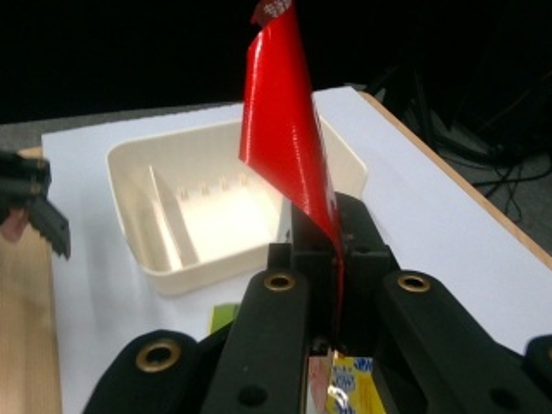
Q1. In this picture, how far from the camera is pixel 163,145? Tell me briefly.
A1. 39.2 cm from the camera.

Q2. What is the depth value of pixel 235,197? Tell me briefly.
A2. Roughly 45.7 cm.

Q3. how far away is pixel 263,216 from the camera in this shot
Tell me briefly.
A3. 44.0 cm.

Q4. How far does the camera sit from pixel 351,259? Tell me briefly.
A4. Close to 7.9 cm.

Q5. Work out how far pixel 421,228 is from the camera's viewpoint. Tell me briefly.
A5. Maybe 44.9 cm.

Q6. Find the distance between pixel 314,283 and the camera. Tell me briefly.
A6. 8.0 cm from the camera.

